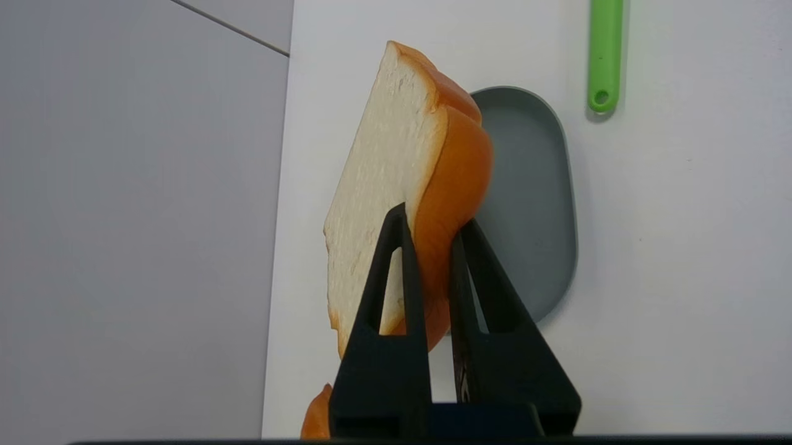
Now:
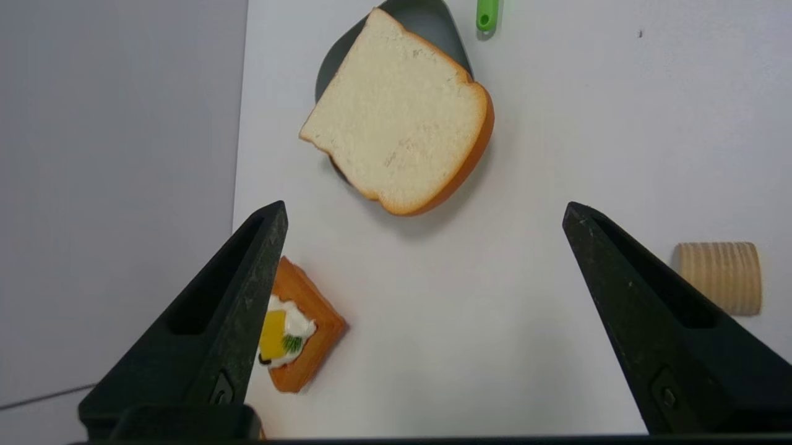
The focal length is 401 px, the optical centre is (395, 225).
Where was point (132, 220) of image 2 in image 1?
[153, 333]
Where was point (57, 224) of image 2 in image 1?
[62, 353]
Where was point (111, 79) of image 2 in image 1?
[133, 173]
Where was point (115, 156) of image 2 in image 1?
[134, 262]
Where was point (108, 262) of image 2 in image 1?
[123, 389]
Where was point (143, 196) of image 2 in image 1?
[166, 303]
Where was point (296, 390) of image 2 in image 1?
out of view
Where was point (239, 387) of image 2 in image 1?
on the gripper
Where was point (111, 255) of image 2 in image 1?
[126, 379]
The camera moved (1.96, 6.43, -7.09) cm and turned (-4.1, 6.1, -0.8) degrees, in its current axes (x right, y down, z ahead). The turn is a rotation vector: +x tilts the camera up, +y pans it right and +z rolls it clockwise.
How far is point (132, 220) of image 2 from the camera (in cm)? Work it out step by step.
Same point in image 1: (153, 333)
Lens distortion: small
Corrected for the turn = (153, 333) rotated by (4.1, -6.1, 0.8) degrees = (94, 306)
Disparity in y = 306 - 220 = 86 px
Pixels from centre = 306 - 225 = 81 px
Depth = (focal length × move down - pixels from centre × move ahead) / disparity = (401 × 6.43 - 81 × (-7.09)) / 86 = (2578.43 - (-574.29)) / 86 = 3152.72 / 86 = 36.7 cm
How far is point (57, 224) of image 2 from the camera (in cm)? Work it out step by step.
Same point in image 1: (62, 353)
Lens distortion: small
Corrected for the turn = (62, 353) rotated by (4.1, -6.1, 0.8) degrees = (-11, 328)
Disparity in y = 328 - 224 = 104 px
Pixels from centre = 328 - 225 = 103 px
Depth = (focal length × move down - pixels from centre × move ahead) / disparity = (401 × 6.43 - 103 × (-7.09)) / 104 = (2578.43 - (-730.27)) / 104 = 3308.7 / 104 = 31.8 cm
